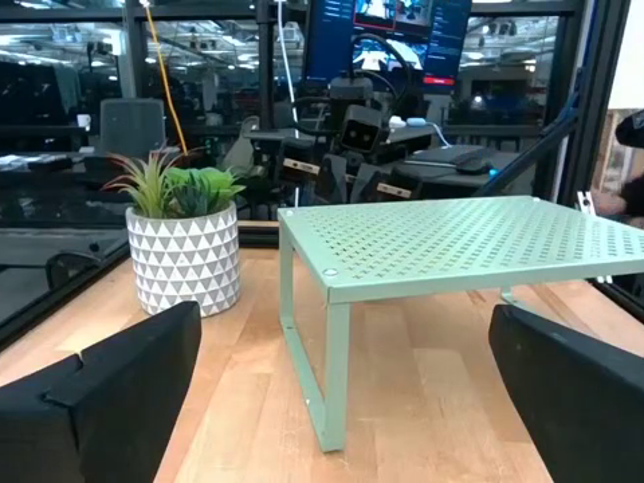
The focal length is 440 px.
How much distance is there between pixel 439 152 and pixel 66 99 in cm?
332.6

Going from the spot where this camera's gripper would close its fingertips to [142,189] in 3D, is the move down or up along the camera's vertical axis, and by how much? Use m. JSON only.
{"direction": "up", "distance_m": 0.078}

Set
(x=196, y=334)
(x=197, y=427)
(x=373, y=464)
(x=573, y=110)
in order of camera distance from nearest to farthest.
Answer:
1. (x=196, y=334)
2. (x=373, y=464)
3. (x=197, y=427)
4. (x=573, y=110)

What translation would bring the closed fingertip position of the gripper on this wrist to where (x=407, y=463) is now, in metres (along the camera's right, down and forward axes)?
(0.056, 0.141, 0.206)

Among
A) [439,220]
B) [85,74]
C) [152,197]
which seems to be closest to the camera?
[439,220]

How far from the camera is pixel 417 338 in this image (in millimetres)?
485

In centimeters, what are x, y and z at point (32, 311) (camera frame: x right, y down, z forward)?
(-33.8, 8.2, 48.9)

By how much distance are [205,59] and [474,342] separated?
343.9cm

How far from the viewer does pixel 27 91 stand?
11.185 feet

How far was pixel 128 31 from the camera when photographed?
335.4 cm

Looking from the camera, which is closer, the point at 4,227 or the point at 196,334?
the point at 196,334

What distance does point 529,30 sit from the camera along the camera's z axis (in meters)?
3.320

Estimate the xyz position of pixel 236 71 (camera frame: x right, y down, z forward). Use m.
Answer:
(-0.672, -1.330, 3.389)

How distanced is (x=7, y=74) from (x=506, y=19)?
393.0cm

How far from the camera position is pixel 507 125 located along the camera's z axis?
11.593 ft

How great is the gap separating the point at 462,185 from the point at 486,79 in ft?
9.107

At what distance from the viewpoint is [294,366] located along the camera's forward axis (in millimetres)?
428

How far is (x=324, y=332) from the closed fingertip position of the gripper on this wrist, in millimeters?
397

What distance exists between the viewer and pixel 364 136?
0.556 meters

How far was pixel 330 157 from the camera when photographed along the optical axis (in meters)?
0.552

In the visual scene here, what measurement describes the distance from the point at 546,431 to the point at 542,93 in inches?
155.75

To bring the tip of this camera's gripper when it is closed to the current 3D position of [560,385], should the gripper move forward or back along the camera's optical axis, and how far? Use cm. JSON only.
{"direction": "back", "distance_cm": 2.7}

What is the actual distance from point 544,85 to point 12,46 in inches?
165.76

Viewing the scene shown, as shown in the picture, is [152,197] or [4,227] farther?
[4,227]

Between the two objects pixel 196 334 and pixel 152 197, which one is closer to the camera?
pixel 196 334

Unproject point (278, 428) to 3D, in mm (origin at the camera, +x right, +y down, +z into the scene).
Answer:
(-35, 150, 345)

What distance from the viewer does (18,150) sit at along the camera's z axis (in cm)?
347.4
